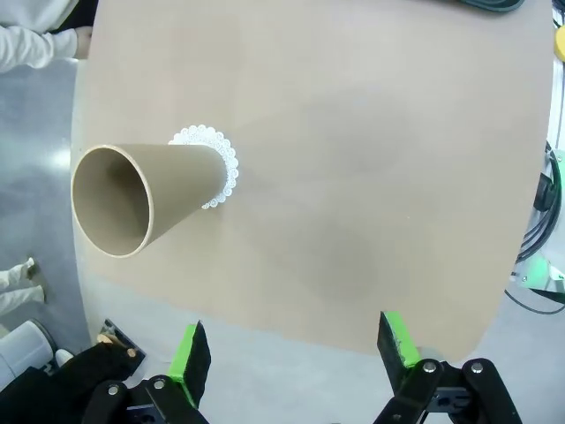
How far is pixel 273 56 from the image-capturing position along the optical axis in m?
0.311

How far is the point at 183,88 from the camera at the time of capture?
34.1 centimetres

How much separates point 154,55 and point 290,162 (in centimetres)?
21.6

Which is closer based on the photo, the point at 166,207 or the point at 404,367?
the point at 404,367

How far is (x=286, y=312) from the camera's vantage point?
0.386 meters

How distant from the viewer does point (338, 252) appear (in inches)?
13.81

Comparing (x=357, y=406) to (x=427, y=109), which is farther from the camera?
(x=357, y=406)

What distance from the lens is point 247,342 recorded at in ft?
4.698

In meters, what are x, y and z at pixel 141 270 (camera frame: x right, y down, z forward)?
(-0.199, 0.081, 0.421)

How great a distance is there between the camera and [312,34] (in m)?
0.296

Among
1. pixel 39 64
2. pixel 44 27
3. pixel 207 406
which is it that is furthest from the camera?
pixel 207 406

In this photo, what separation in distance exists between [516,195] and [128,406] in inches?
15.07

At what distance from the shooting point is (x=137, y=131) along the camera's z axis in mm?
368

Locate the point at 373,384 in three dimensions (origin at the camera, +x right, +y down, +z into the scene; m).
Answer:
(0.448, 0.826, 1.348)

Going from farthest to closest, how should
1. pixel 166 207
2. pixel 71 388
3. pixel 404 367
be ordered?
pixel 71 388
pixel 166 207
pixel 404 367

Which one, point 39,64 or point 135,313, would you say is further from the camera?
point 135,313

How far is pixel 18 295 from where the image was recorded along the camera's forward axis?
167.7 centimetres

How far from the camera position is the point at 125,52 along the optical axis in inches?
13.54

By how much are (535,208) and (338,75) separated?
372 mm

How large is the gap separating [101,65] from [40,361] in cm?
274.8

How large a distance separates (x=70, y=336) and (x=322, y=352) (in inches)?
77.41

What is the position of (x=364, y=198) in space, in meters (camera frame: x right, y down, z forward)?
(0.088, -0.016, 0.329)

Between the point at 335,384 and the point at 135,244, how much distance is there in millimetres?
1460
